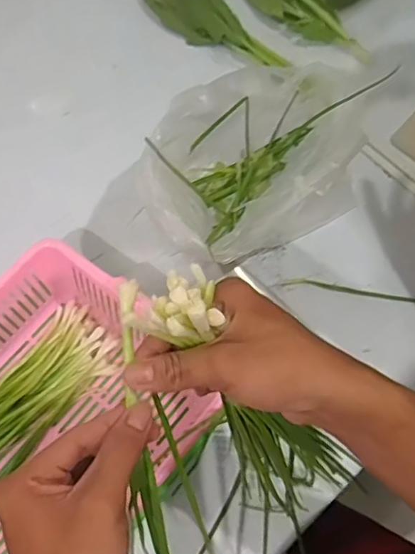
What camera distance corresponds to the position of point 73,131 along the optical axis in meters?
0.72

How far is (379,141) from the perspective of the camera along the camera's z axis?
0.71 m

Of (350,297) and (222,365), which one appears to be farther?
(350,297)

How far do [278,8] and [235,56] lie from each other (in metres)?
0.10

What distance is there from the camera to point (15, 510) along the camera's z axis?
287mm

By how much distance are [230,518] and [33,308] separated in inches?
11.85

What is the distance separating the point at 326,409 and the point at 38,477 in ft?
0.55

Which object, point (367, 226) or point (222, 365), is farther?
point (367, 226)

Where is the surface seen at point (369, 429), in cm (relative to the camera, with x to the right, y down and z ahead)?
(9.5, 8.9, 32.0)

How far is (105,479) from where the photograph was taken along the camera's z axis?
0.29 meters

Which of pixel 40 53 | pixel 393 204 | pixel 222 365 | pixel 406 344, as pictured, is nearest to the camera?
pixel 222 365

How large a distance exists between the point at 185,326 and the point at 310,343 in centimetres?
7.2

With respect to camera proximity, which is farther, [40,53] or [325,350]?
[40,53]

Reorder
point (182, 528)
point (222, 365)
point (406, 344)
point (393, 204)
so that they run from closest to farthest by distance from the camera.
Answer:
point (222, 365) → point (182, 528) → point (406, 344) → point (393, 204)

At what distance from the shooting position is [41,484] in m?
0.30

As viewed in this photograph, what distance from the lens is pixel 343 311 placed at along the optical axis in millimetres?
612

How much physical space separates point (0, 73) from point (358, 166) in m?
0.48

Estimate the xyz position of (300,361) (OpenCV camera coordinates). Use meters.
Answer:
(0.052, 0.047, 0.305)

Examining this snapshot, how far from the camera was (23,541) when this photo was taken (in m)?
0.28

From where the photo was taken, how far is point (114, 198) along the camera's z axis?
0.67m

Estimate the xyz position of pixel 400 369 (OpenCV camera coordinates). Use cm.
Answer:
(20.4, 9.8, 58.1)

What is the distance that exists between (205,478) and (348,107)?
1.333ft

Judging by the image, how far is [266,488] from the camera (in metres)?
0.55
